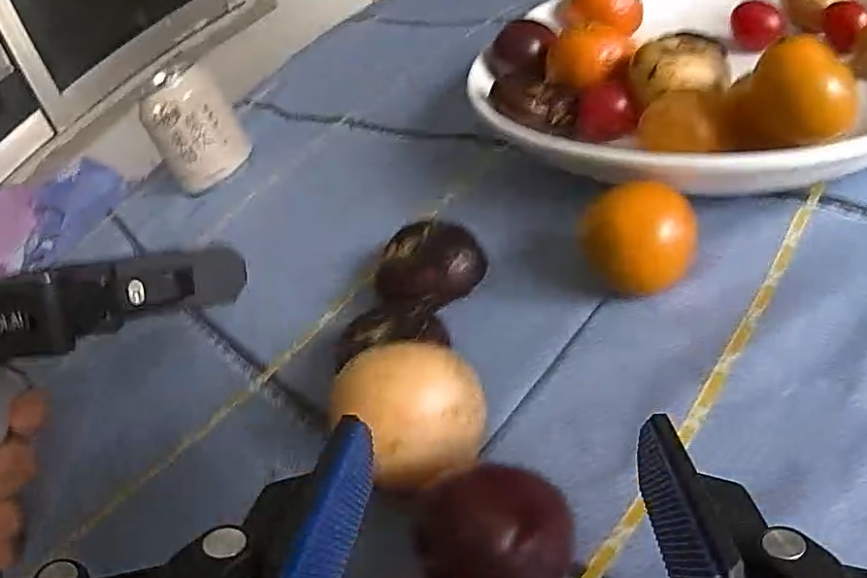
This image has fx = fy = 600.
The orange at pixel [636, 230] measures 3.7 cm across.
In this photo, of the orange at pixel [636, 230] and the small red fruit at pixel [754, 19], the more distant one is the small red fruit.
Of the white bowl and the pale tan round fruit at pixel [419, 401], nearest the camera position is the pale tan round fruit.
